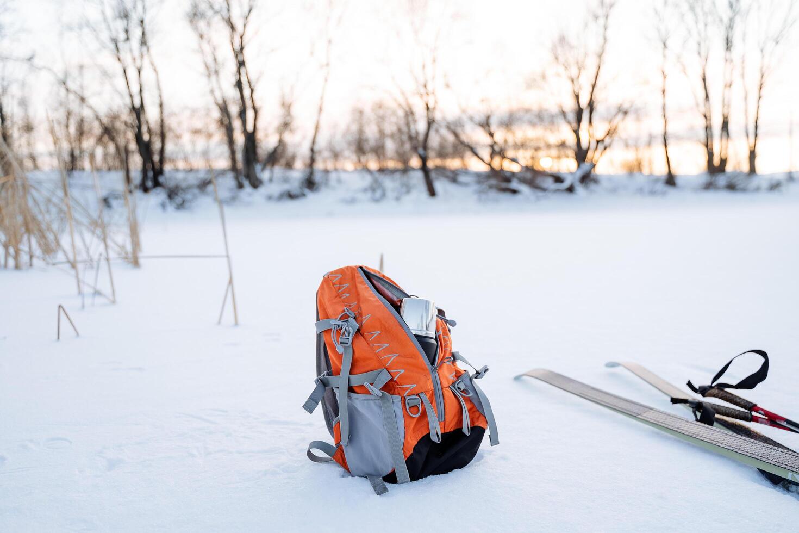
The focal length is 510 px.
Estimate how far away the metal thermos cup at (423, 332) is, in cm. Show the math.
Opposite edges: (430, 300), (431, 364)
Real size ≈ 16.7 cm
Apparent size = sqrt((431 - 430)^2 + (364 - 300)^2) = 64 px
Distance = focal length * real size / apparent size = 510 * 16.7 / 64 = 133.1 cm
